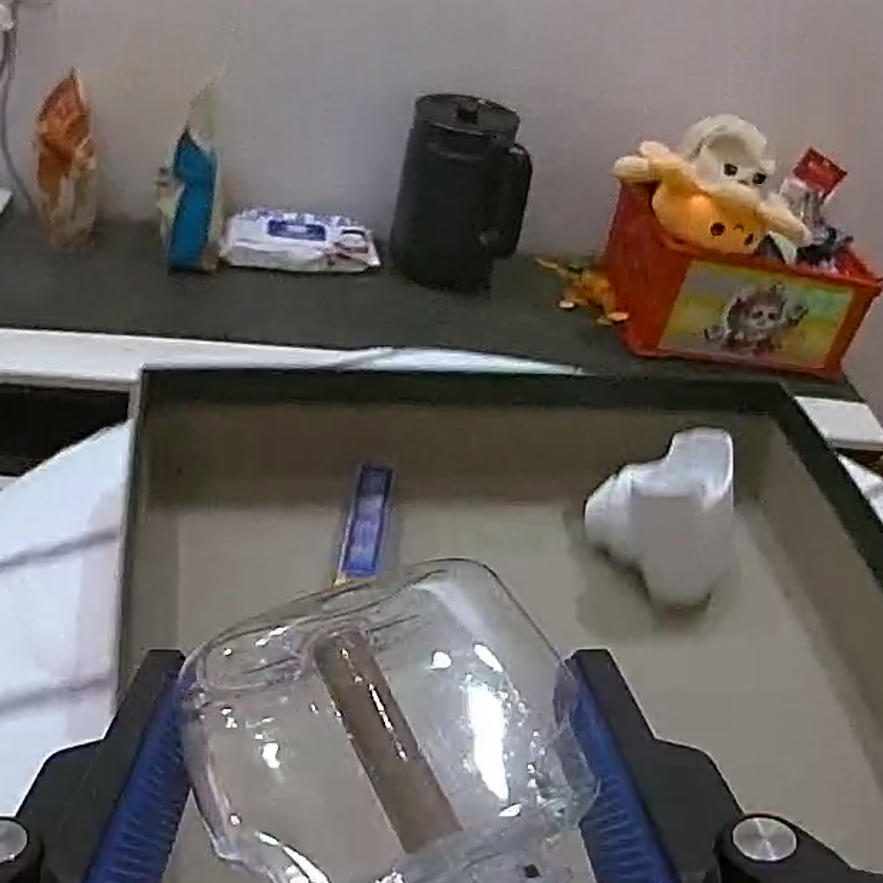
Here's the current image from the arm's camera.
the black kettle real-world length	241 mm.
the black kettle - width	154 mm.
